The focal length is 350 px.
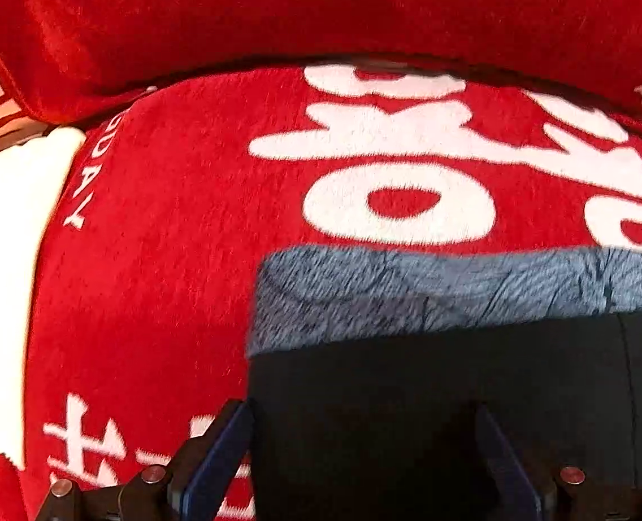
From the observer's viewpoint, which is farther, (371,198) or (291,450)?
(371,198)

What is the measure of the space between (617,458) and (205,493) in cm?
15.7

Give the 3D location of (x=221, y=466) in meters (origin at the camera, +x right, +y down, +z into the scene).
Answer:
(-0.030, 0.057, 0.084)

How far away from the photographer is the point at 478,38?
0.643 ft

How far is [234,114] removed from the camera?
0.23 meters

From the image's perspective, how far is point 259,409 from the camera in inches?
4.67

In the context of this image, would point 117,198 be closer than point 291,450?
No

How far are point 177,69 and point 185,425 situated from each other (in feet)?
0.88

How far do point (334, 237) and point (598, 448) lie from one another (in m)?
0.16

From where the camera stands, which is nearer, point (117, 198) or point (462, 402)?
point (462, 402)

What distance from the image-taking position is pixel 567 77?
204 mm

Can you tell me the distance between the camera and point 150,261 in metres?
0.19

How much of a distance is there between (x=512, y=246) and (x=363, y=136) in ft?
0.37

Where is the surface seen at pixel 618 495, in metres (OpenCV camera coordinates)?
(0.070, 0.054, 0.045)

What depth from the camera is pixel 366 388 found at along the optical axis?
0.12 m

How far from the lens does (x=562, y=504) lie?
5.1cm

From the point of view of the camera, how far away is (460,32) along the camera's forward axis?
19.5 centimetres

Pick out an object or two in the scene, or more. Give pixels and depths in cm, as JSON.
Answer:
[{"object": "red cover", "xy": [162, 263], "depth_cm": 19.1}]
